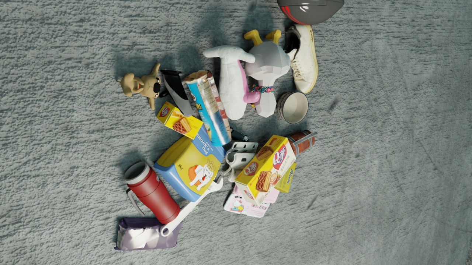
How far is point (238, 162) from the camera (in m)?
1.089
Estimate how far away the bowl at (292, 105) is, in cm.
120.4
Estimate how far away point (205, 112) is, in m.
0.963
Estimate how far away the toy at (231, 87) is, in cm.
103.0
